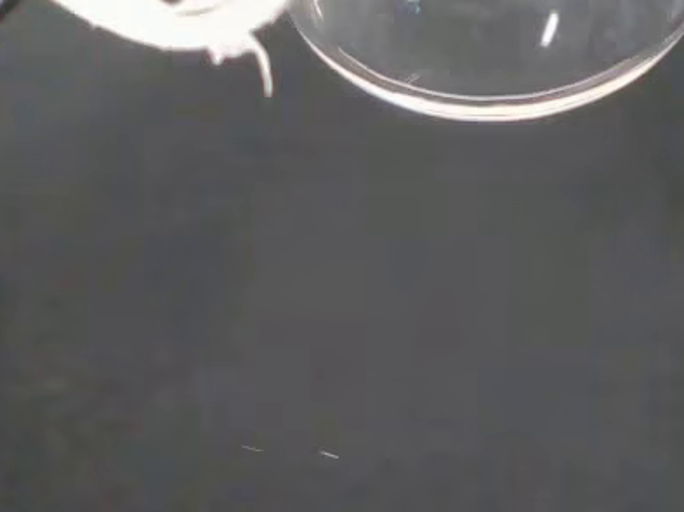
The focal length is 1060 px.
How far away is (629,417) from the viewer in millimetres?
306

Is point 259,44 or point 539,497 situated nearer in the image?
point 539,497

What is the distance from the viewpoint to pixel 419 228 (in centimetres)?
35.6

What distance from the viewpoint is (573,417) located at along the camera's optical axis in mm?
308

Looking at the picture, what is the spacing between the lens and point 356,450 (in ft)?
1.005

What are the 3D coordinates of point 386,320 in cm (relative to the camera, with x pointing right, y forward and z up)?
(1.4, 33.3, -2.0)

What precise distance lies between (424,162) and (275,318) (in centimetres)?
8.3

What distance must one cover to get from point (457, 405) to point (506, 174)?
3.72 inches

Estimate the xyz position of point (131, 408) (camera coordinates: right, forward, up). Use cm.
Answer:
(-6.3, 32.0, -4.5)

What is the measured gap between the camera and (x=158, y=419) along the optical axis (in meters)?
0.318

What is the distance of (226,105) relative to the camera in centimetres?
40.0

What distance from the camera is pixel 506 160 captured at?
1.222 ft

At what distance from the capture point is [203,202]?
0.370 m

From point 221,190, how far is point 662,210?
0.151 meters

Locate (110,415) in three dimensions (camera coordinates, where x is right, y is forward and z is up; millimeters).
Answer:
(-69, 320, -47)

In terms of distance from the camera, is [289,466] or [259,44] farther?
[259,44]

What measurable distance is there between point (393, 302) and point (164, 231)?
0.084 metres

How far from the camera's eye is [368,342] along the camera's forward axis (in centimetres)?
32.9

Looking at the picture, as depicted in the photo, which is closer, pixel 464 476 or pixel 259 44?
pixel 464 476

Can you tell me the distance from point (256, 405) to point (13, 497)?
72 millimetres
